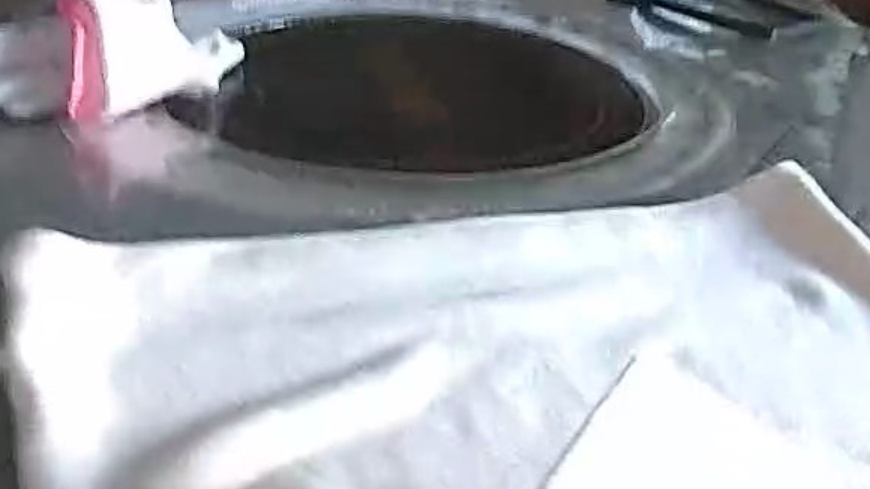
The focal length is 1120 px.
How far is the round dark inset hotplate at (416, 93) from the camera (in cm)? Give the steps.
Physical size ≈ 20.0 cm
Edges: (227, 81), (651, 110)
Size in the image = √((651 − 227)² + (110 − 81)²) = 425 px
Depth = focal length × physical size / size in the image = 1120 × 20.0 / 425 = 52.7 cm
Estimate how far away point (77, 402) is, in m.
0.267
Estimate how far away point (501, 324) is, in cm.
32.5
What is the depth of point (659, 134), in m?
0.493
